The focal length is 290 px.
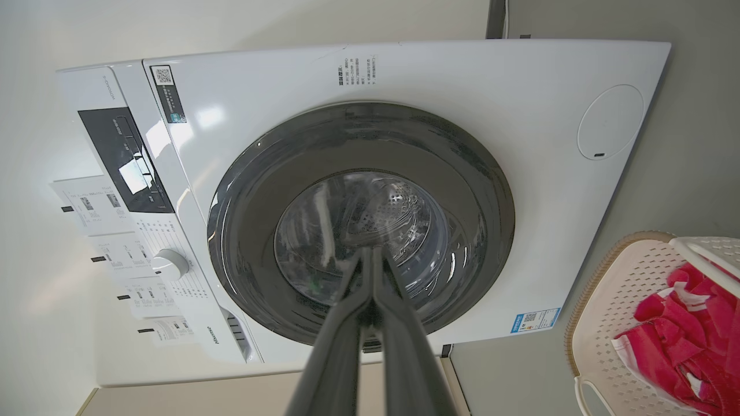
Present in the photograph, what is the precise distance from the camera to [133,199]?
439 millimetres

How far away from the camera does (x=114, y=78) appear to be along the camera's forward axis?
0.353m

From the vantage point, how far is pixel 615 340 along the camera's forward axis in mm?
478

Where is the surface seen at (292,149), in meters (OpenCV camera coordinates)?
(-0.102, -0.112, 0.383)

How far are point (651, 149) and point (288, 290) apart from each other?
0.658 metres

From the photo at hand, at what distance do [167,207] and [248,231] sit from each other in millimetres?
133

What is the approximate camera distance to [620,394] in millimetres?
446

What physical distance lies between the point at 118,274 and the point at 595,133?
1201 millimetres

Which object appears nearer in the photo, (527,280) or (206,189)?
(206,189)

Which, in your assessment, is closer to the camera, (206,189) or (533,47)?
(533,47)

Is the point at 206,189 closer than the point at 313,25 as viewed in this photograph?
Yes

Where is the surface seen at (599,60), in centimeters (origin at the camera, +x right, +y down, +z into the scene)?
(31.1, -23.5, 37.6)

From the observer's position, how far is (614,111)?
0.413 m

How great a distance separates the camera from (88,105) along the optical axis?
36.8 cm

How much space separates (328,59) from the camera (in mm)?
363

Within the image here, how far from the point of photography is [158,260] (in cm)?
48.5

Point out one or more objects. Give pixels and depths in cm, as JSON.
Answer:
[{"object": "basket", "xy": [619, 312], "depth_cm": 46.3}]

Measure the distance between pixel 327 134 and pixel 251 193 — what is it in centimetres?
13.7
